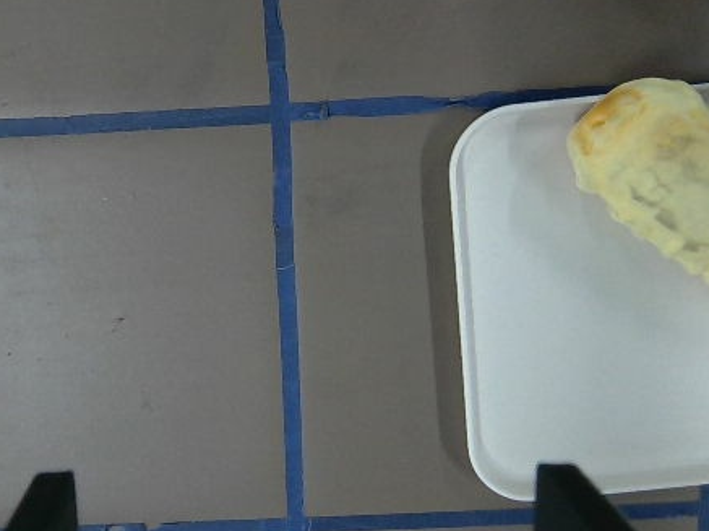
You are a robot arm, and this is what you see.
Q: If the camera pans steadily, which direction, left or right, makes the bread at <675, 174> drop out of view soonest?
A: left
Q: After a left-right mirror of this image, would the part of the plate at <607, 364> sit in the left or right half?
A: left
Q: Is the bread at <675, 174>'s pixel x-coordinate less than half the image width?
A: no
